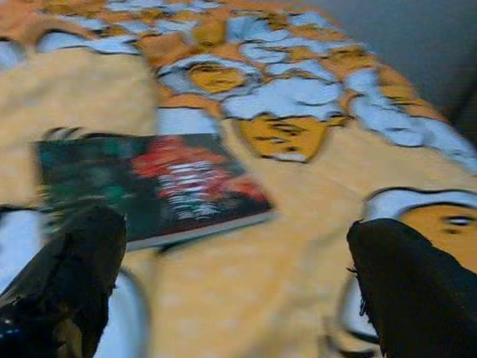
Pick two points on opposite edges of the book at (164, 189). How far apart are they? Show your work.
True span ≈ 20.0 cm
Endpoints: (42, 198), (258, 183)
Span in the image = √((258 − 42)² + (198 − 183)²) = 217 px
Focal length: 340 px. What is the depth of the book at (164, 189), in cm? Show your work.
Depth = focal length × true span / span in the image = 340 × 20.0 / 217 = 31.3 cm
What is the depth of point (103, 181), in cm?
30.7
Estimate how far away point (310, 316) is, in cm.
24.9
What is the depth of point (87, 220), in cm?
8.9
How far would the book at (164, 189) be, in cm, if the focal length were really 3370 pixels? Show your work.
Depth = focal length × true span / span in the image = 3370 × 20.0 / 217 = 310.6 cm
